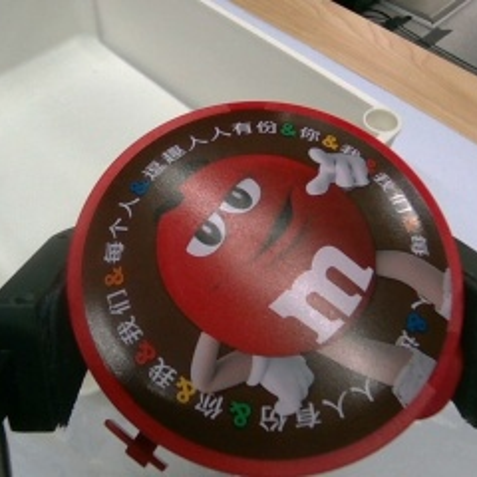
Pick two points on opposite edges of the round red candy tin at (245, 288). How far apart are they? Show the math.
Physical span ≈ 6.6 cm
Opposite edges: (68, 288), (462, 288)
Span in the image = 462 - 68 = 394 px
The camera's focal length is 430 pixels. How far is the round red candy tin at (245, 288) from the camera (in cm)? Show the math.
Distance = focal length · physical span / span in the image = 430 · 6.6 / 394 = 7.2 cm
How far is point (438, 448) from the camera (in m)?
0.20
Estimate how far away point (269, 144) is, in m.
0.09
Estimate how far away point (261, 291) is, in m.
0.07
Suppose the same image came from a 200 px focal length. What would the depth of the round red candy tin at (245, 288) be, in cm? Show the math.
Distance = focal length · physical span / span in the image = 200 · 6.6 / 394 = 3.4 cm
